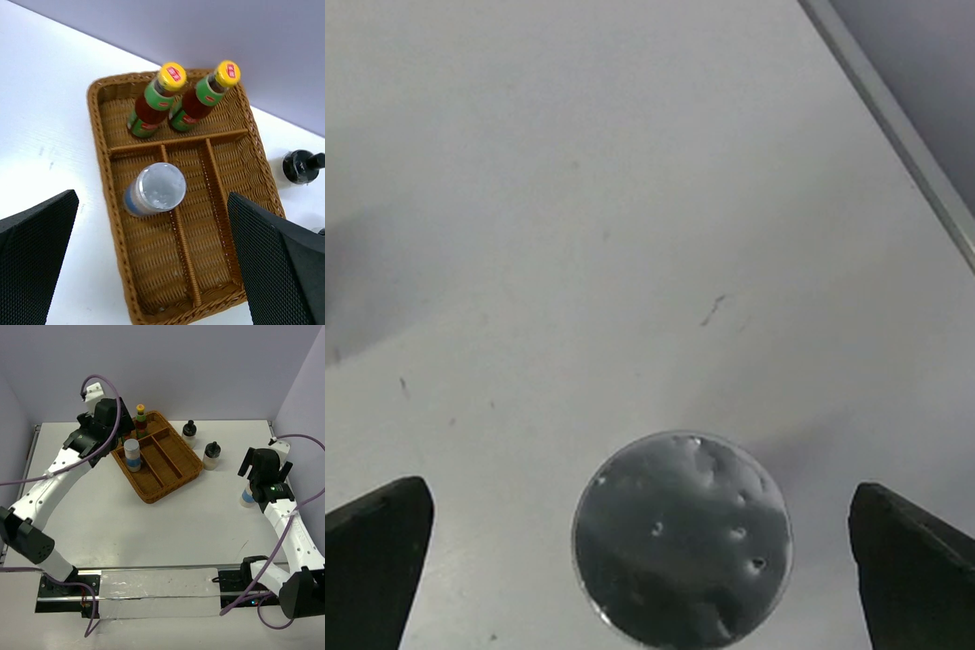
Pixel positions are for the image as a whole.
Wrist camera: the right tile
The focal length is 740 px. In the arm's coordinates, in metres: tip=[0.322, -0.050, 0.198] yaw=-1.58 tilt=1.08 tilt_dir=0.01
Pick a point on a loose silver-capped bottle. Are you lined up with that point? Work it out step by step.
Loose silver-capped bottle: pixel (681, 540)
Going straight down, the gripper lands at: (649, 509)
Gap right in the image ≈ 0.008 m
Gap up in the image ≈ -0.008 m
Image right, in the arm's axes = (cos(yaw), sin(yaw)) = (cos(-1.58), sin(-1.58)) = (-0.009, -1.000)
Image up, in the arm's axes = (-sin(yaw), cos(yaw)) = (1.000, -0.009)
Move = gap right × image right + gap up × image up = 0.008 × (-0.009, -1.000) + (-0.008) × (1.000, -0.009) = (-0.008, -0.008) m
Target = tip + move = (0.322, -0.050) + (-0.008, -0.008) = (0.314, -0.058) m
Length of the move = √((-0.008)² + (-0.008)²) = 0.011 m
Lined up (within 0.02 m)? 0.011 < 0.02, so yes
